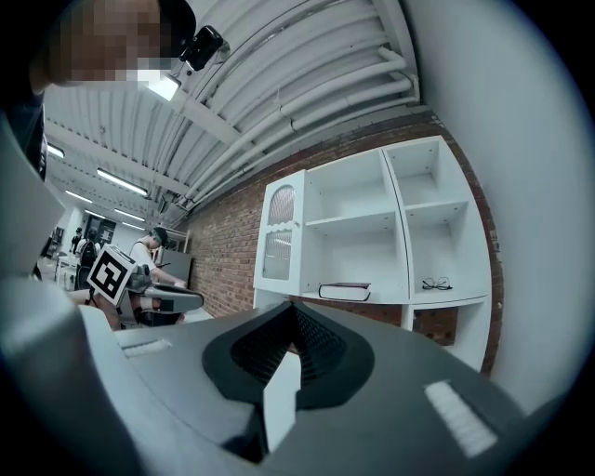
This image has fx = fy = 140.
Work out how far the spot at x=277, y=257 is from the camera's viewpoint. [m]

0.686 metres

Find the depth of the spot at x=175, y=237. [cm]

250.5 centimetres

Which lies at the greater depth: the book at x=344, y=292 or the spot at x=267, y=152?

The spot at x=267, y=152

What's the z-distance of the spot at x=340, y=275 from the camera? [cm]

72.3 centimetres

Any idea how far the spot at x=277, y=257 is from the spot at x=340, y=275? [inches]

13.8 inches

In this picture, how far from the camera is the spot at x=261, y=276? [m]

0.699 metres

